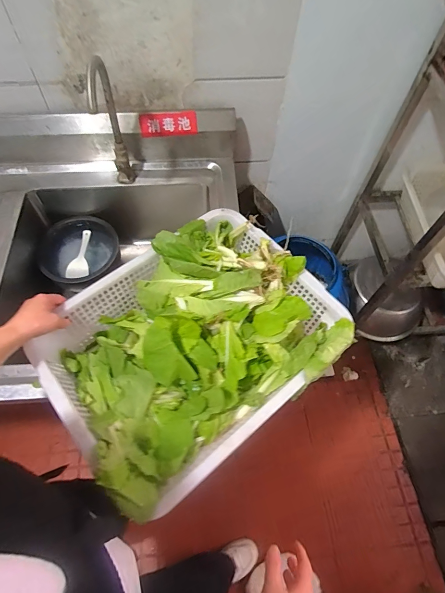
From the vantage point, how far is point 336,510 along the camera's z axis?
133.2 cm

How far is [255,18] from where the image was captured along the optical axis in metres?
0.784

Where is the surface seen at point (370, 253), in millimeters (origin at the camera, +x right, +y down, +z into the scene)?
(675, -199, 1582)

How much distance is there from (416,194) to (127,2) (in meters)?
1.027

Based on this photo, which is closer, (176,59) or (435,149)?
(176,59)

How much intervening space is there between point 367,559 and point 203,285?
1.284 meters

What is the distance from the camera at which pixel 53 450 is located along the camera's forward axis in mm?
1405

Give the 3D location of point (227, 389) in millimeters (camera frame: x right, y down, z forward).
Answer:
(8, 155, 580)

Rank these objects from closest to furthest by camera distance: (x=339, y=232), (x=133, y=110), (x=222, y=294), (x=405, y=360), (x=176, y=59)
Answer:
1. (x=222, y=294)
2. (x=176, y=59)
3. (x=133, y=110)
4. (x=339, y=232)
5. (x=405, y=360)

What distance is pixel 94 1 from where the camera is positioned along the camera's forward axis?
2.400ft

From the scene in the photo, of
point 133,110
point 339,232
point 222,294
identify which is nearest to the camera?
point 222,294

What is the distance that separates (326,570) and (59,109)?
169.0cm

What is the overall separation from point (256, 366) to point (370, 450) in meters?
1.122

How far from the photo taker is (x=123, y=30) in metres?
0.786

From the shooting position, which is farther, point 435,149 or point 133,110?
point 435,149

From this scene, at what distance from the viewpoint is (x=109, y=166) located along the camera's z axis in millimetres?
1019

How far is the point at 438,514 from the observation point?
4.340 feet

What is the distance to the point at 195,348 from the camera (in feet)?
1.984

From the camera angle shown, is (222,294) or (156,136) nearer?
(222,294)

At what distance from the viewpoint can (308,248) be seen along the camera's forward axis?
1.247 metres

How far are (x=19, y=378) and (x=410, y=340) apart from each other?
5.376 feet

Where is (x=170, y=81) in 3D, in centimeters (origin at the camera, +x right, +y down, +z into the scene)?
(-13.2, -55.1, 88.7)

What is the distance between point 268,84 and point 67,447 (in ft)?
4.896
